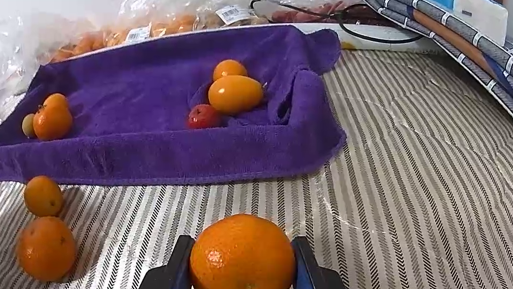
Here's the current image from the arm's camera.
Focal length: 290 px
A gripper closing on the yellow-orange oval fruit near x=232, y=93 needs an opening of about 42 mm.
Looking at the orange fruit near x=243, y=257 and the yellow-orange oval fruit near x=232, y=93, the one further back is the yellow-orange oval fruit.
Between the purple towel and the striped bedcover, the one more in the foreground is the striped bedcover.
